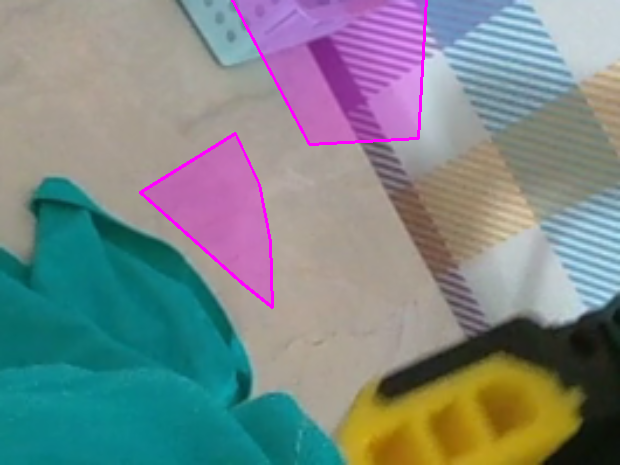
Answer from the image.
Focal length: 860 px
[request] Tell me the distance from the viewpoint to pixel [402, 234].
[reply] Pixel [402, 234] sits about 28.5 inches away.
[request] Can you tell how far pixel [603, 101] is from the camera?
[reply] Estimated at 27.7 inches.
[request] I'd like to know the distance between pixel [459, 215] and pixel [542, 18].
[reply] Roughly 7.4 inches.
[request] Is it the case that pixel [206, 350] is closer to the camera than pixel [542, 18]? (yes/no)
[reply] Yes.
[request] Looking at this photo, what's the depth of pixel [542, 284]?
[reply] Estimated at 30.0 inches.
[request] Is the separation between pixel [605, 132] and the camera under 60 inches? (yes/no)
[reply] Yes.
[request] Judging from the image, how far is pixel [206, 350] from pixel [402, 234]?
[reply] Around 12.1 inches.
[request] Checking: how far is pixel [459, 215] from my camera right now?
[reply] 31.0 inches or so.
